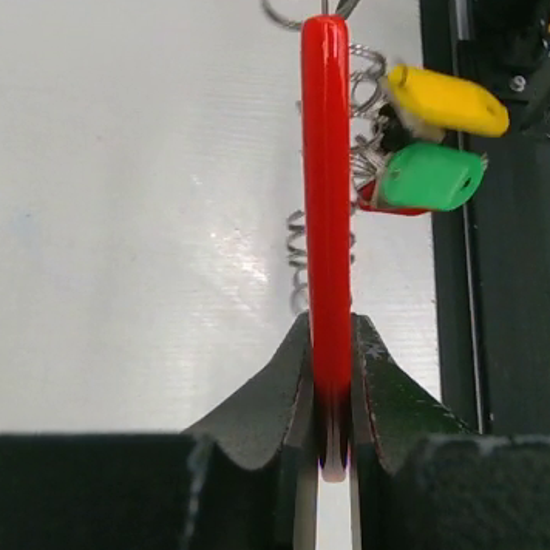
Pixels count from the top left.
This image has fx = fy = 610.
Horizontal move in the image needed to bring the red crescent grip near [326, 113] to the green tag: right.
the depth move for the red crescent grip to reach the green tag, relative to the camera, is farther
